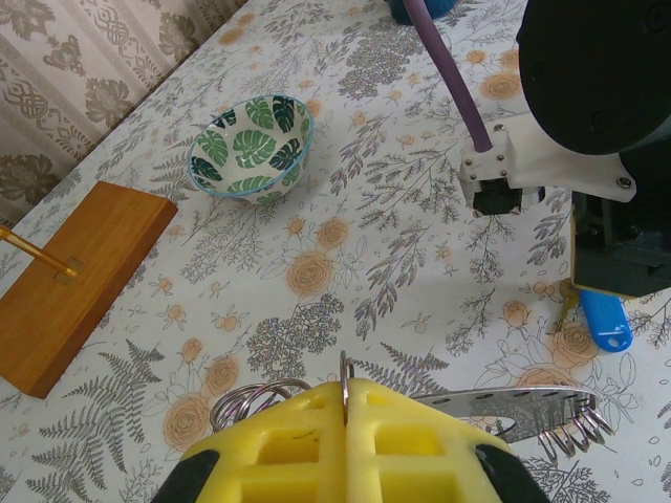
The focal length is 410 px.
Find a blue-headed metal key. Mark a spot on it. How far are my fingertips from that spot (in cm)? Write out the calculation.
Where the fingertips would meet: at (346, 401), depth ≈ 9.4 cm
Blue-headed metal key: at (604, 309), depth ≈ 25.7 cm
Ahead = object depth - fingertip depth = 25.7 - 9.4 = 16.3 cm
Right of the fingertips ≈ 16.7 cm
Down from the fingertips ≈ 0.2 cm
Total distance = √(ahead² + right² + down²) = √(16.3² + 16.7² + 0.2²) = 23.3 cm
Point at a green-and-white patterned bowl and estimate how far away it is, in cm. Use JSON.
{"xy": [247, 156], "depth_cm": 42.2}
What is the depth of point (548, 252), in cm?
29.6
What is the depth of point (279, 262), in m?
0.359
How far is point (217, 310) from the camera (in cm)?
35.2
